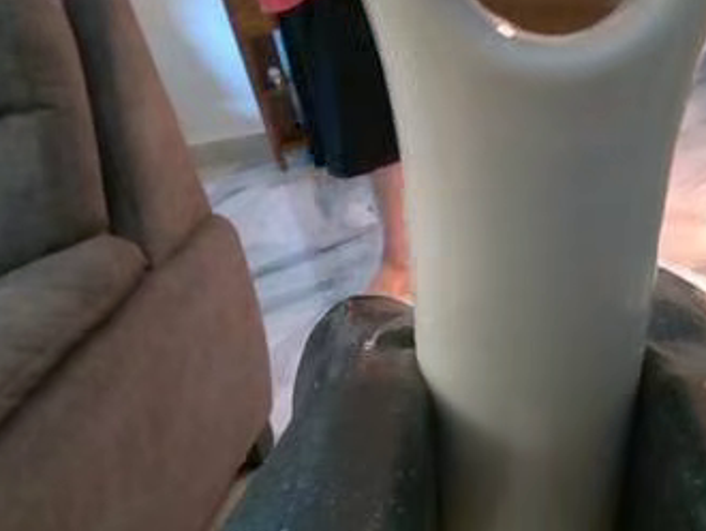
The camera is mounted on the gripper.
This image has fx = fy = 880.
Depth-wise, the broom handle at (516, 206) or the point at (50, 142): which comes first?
broom handle at (516, 206)
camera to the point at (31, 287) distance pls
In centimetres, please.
105.0
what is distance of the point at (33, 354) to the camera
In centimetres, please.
97.1
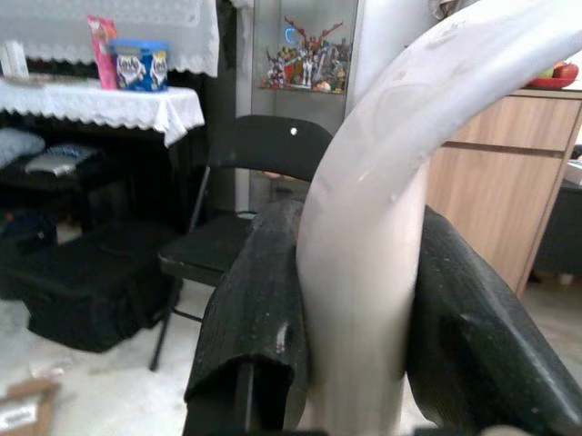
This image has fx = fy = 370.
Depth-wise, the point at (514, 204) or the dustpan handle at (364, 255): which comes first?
dustpan handle at (364, 255)
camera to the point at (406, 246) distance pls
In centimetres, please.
6.1
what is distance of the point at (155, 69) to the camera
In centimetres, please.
124.9
